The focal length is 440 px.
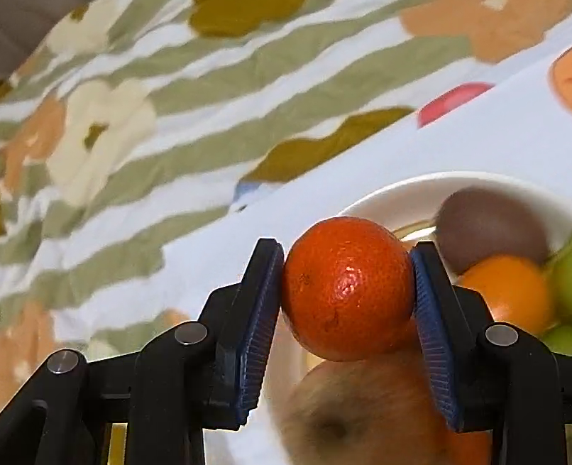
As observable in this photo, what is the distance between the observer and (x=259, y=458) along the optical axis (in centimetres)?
23.5

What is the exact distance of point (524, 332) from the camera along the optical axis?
0.252 ft

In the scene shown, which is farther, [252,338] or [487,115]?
[487,115]

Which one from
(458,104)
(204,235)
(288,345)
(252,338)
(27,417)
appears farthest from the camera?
(204,235)

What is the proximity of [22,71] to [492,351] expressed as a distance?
54.05 inches

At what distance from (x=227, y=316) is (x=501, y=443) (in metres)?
0.060

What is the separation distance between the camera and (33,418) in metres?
0.063

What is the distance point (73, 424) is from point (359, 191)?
0.253 metres

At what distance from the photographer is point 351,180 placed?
0.991 ft

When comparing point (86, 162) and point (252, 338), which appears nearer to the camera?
point (252, 338)

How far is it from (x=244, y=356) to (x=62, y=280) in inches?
26.50

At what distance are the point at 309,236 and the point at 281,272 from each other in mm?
13

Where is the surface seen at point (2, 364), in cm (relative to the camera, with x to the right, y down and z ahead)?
(-47.5, 24.5, 59.9)

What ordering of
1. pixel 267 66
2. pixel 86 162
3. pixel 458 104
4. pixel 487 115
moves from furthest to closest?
pixel 86 162 → pixel 267 66 → pixel 458 104 → pixel 487 115

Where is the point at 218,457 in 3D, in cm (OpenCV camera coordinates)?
(-4.4, 13.9, 24.0)

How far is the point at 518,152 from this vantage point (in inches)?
9.94

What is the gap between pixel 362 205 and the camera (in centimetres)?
24.6

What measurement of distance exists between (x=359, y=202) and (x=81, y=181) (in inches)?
24.13

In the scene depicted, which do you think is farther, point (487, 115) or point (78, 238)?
point (78, 238)

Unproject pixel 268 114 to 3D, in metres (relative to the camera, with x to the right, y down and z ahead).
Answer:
(-0.027, -0.172, 0.627)

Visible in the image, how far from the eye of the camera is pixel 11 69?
3.625 feet

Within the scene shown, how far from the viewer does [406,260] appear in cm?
11.4

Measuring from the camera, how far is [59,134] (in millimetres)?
768
